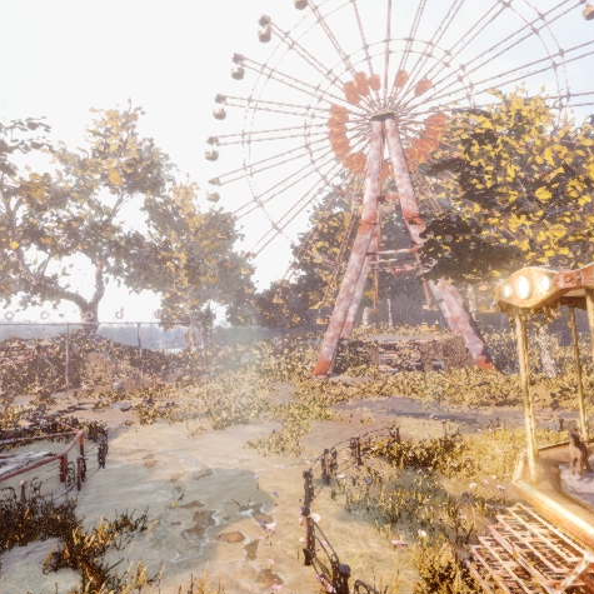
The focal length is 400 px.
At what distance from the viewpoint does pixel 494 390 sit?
26757 mm

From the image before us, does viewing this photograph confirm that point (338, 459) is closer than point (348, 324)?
Yes

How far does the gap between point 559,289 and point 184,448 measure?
13.7m

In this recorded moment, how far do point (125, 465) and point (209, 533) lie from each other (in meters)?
6.20

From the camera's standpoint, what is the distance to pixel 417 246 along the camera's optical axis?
42666 millimetres

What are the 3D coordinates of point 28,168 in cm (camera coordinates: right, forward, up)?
(-2883, 4021, 1376)

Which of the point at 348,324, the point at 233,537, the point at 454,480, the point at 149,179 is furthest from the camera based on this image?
the point at 149,179

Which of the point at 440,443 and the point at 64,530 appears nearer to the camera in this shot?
the point at 64,530

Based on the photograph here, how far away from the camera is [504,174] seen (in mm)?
27853

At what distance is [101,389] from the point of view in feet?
121

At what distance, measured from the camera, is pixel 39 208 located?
116 feet

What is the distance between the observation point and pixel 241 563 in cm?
749

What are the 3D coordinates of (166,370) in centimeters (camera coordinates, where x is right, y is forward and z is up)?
(-1605, 4749, -905)

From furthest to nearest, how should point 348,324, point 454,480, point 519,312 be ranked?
point 348,324 → point 454,480 → point 519,312

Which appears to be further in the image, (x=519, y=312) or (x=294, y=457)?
(x=294, y=457)

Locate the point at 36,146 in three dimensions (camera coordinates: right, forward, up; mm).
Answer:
(-22567, 32606, 12967)

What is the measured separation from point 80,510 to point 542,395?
2559cm

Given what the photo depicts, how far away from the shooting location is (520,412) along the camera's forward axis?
23.7 m

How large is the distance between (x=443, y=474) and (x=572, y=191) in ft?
65.9

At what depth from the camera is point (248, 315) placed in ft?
248

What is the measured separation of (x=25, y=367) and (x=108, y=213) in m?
16.7

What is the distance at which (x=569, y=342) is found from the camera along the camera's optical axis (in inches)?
2297

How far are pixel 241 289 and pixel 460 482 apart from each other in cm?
6884
